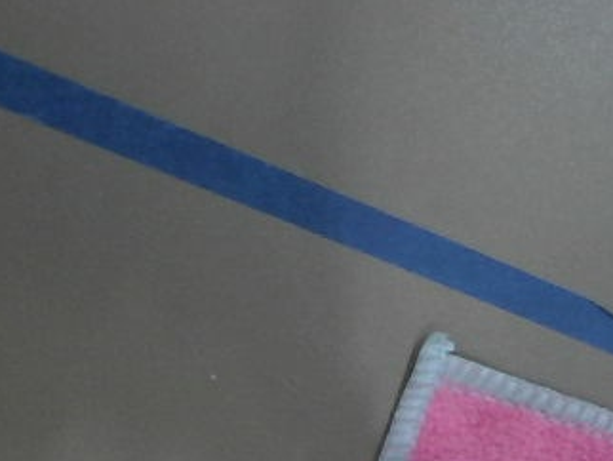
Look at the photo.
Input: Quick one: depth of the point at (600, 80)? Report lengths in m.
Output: I'd say 0.212 m.
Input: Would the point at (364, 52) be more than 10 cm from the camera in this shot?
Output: yes
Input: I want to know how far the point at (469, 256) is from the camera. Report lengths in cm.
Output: About 20.3 cm from the camera.
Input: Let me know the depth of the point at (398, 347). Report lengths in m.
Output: 0.199 m, roughly.
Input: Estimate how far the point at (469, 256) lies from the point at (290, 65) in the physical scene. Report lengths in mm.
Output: It comes to 60 mm.
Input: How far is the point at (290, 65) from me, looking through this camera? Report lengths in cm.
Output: About 19.4 cm.
